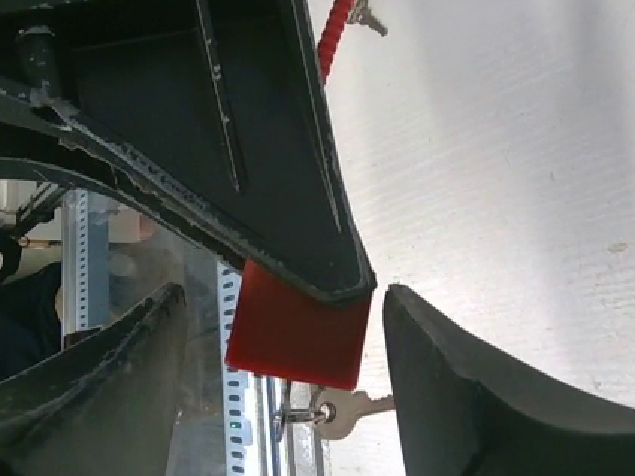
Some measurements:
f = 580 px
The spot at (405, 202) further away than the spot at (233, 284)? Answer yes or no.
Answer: No.
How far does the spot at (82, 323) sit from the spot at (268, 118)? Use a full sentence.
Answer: As the crow flies, the spot at (268, 118) to the spot at (82, 323) is 0.687 m.
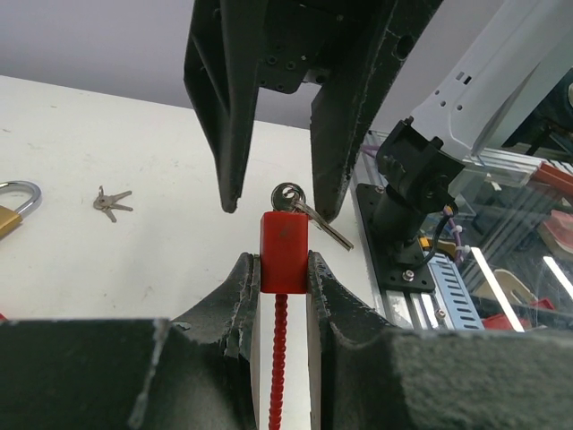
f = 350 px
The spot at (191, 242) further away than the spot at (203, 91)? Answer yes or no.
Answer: Yes.
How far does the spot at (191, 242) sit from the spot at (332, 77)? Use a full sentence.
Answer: As the crow flies, the spot at (332, 77) to the spot at (191, 242) is 0.280 m.
